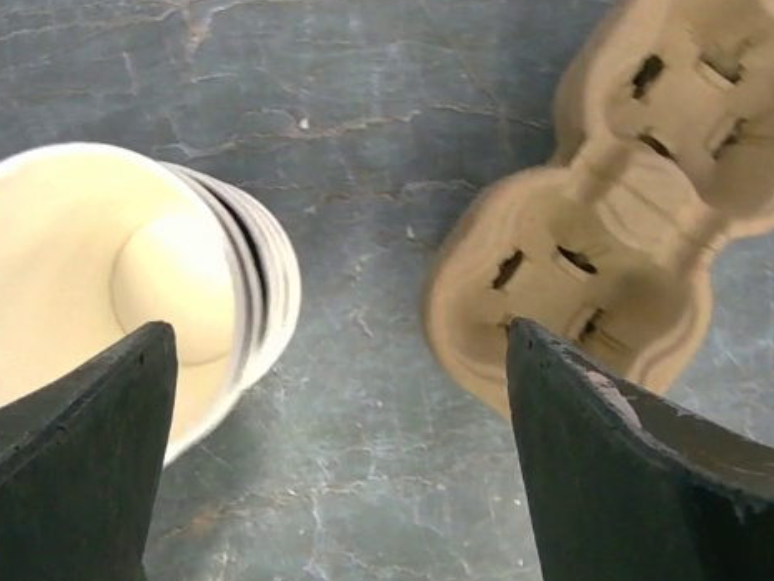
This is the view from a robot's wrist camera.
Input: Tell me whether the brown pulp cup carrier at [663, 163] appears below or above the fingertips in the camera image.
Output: above
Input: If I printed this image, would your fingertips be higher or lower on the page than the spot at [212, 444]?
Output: higher
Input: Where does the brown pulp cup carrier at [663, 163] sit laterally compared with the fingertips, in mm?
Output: 133 mm right
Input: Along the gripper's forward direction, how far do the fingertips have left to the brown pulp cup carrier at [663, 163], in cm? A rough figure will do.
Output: 13 cm
